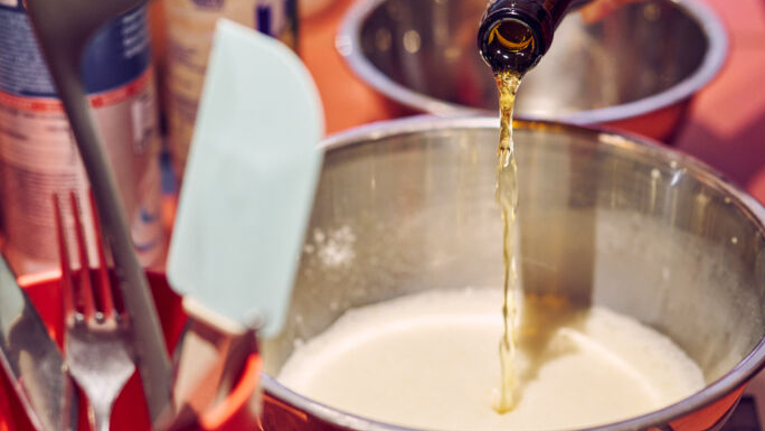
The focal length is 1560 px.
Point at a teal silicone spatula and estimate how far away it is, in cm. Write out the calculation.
Location: (241, 202)
Opposite edges: (200, 410), (267, 37)
Apparent size = sqrt((267 - 200)**2 + (410 - 37)**2) = 379 px
Actual size ~ 12.0 cm
Distance = focal length * actual size / apparent size = 1560 * 12.0 / 379 = 49.4 cm
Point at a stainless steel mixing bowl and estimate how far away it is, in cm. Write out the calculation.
Location: (568, 76)
Opposite edges: (340, 39), (716, 69)
Apparent size = sqrt((716 - 340)**2 + (69 - 39)**2) = 377 px
Actual size ~ 23.9 cm
Distance = focal length * actual size / apparent size = 1560 * 23.9 / 377 = 98.9 cm
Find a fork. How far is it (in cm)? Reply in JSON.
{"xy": [93, 326], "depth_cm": 57.1}
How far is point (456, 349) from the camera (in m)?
0.769
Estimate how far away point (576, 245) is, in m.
0.784
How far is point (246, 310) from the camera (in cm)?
49.9
